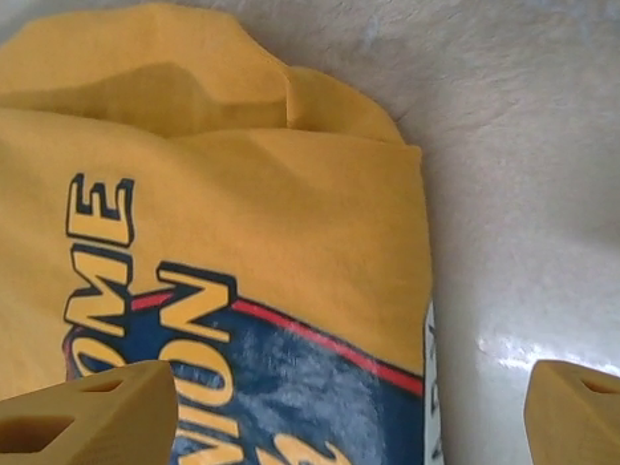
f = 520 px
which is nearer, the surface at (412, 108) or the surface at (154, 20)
surface at (412, 108)

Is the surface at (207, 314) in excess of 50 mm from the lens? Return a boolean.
True

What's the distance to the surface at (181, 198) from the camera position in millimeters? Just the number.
128

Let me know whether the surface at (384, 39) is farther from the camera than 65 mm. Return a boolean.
True

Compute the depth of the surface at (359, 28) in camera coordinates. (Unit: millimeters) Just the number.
118

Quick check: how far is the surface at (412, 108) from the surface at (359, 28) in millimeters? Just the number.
22

